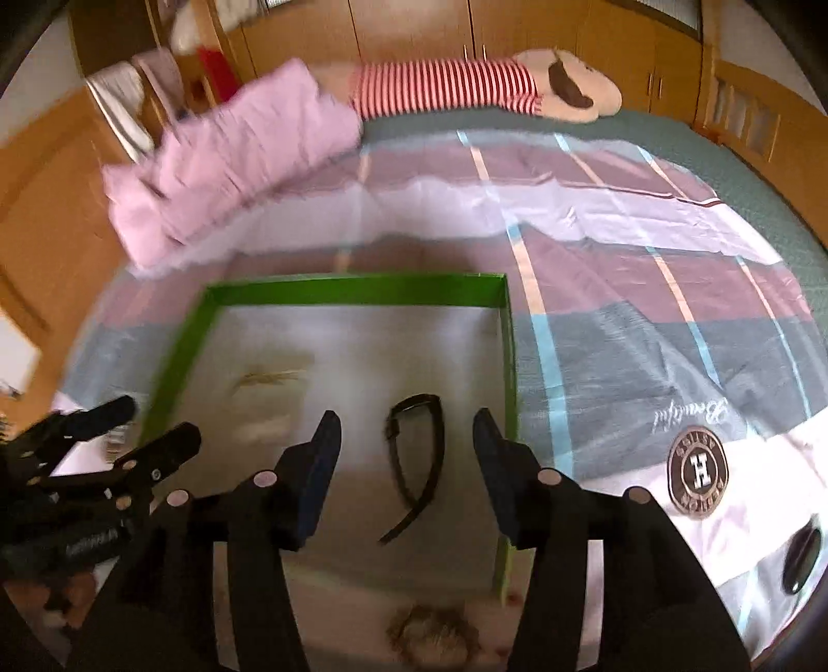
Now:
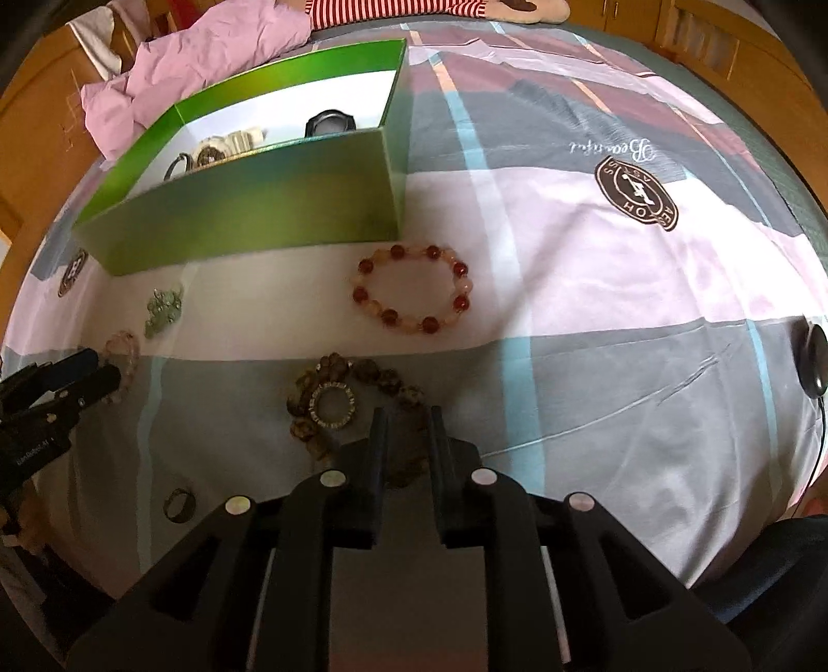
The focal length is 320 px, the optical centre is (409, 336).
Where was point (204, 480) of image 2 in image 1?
out of view
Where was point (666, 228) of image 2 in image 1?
[711, 511]
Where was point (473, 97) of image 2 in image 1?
[563, 327]
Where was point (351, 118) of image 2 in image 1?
[437, 403]
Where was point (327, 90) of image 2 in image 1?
[401, 318]
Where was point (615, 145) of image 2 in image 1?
[694, 404]
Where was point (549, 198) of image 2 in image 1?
hidden
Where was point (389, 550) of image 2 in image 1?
out of view
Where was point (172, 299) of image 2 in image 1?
hidden
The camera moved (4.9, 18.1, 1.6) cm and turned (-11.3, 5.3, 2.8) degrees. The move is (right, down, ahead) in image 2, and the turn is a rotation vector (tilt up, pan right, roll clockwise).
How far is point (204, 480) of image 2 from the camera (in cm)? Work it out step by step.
Match in image 1: out of view, so can't triangulate
Estimated depth ≈ 12.6 cm
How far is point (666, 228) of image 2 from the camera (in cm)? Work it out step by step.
Match in image 1: (711, 511)
Lens distortion: too large to triangulate
Estimated depth ≈ 17.0 cm
